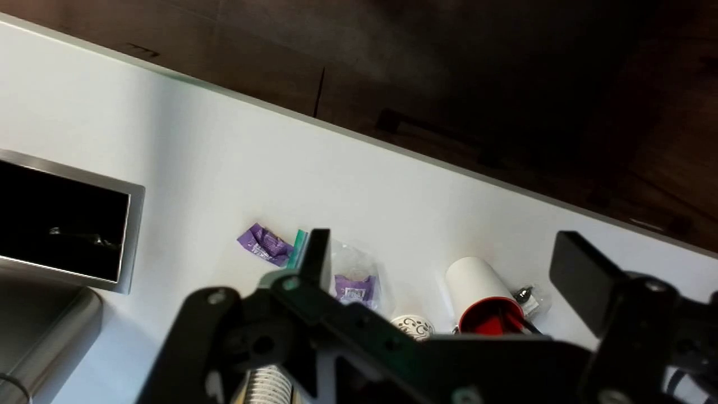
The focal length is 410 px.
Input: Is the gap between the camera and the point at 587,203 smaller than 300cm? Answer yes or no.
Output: Yes
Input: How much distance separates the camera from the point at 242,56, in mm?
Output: 1387mm
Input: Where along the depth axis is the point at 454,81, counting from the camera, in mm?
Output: 1452mm
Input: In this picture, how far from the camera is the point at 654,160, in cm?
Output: 127.1cm
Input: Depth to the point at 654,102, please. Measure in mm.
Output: 1306mm
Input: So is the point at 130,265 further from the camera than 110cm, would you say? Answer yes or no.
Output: No
